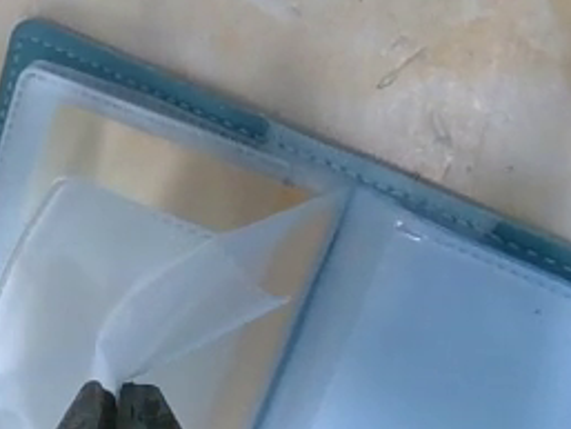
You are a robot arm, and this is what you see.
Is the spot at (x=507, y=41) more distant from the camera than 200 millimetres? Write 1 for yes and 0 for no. 0
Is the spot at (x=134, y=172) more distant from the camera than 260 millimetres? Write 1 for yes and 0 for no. 0
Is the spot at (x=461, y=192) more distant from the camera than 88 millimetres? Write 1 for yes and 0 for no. 1
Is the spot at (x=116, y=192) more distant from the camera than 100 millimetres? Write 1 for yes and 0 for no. 1
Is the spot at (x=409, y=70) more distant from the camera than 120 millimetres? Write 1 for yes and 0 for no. 1
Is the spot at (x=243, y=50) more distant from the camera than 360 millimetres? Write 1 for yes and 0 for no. 0
